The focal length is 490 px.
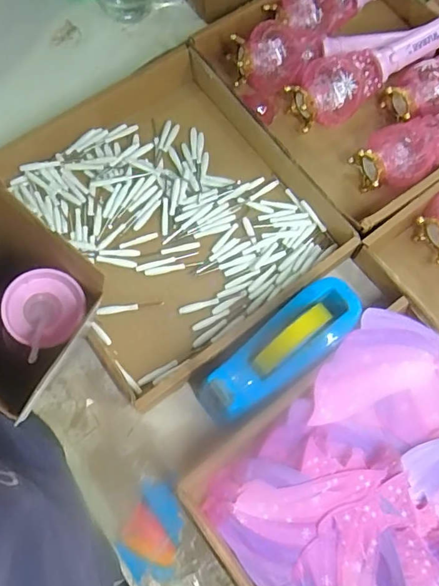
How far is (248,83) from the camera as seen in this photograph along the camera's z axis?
730mm

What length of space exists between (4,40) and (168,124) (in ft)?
1.027

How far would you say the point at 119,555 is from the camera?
0.555 meters

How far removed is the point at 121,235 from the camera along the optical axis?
2.175 ft

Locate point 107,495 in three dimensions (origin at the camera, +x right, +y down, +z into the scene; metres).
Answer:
(-0.125, 0.226, 0.572)

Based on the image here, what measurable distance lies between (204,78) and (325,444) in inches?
20.89

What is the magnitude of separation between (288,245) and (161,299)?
0.616 ft

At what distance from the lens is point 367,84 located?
2.316 feet

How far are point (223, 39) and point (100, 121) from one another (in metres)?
0.239

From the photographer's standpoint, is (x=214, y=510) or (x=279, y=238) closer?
(x=214, y=510)

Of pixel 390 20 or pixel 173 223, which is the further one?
pixel 390 20

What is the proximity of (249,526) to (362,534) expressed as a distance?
118mm

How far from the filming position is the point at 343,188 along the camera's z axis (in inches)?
28.37

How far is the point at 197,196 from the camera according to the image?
690 millimetres

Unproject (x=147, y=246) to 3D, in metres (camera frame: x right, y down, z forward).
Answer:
(-0.096, -0.062, 0.663)

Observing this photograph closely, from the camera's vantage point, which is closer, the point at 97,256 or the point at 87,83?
the point at 97,256

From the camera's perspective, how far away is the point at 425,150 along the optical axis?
66.1 cm

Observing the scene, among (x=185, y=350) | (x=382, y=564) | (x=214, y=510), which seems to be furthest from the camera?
(x=185, y=350)

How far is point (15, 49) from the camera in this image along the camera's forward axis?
30.80 inches

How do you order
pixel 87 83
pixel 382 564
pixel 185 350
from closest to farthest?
pixel 382 564
pixel 185 350
pixel 87 83

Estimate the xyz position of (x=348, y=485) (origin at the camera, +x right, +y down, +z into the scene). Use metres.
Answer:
(0.134, 0.201, 0.523)

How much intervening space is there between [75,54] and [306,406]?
25.09 inches

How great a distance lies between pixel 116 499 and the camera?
571 mm
